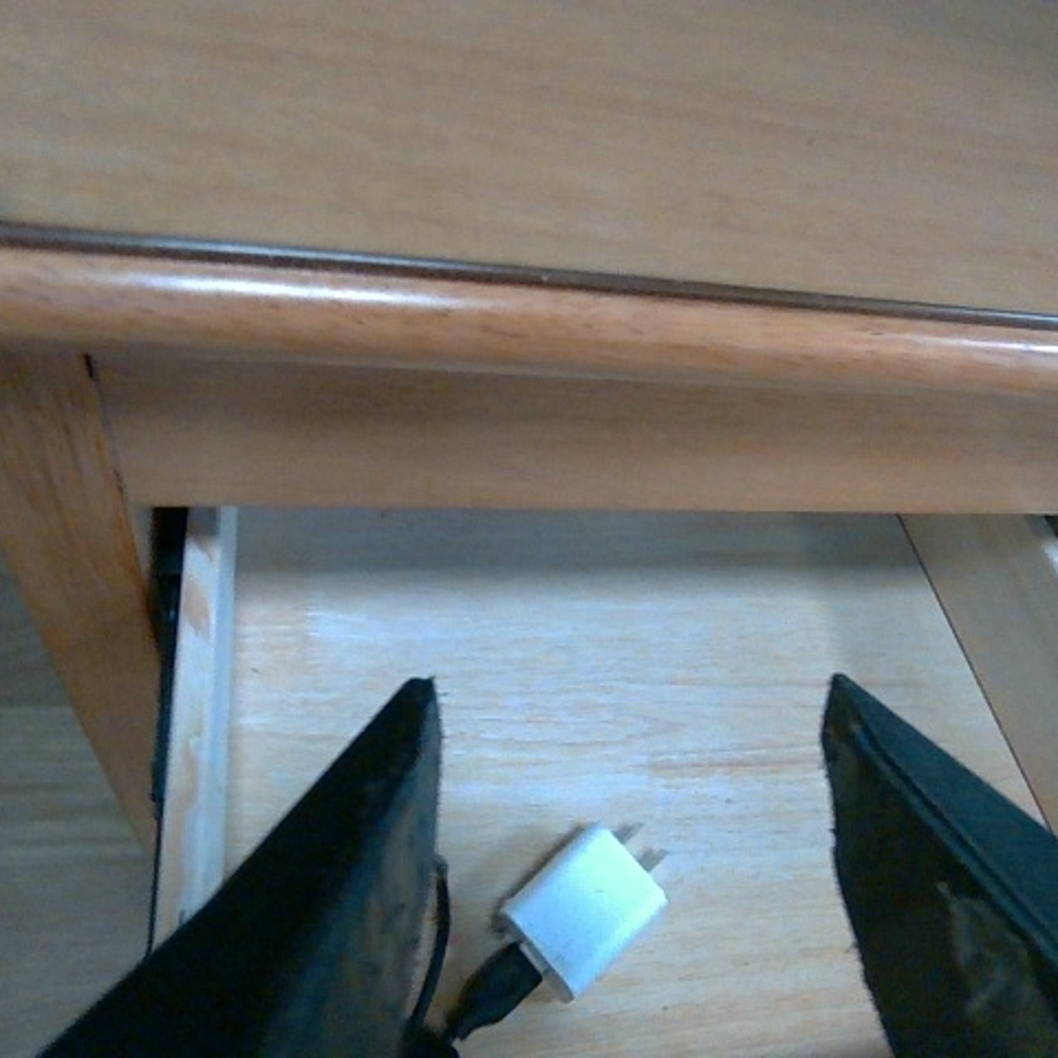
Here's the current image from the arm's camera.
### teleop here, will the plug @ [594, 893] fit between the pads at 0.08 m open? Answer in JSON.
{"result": true}

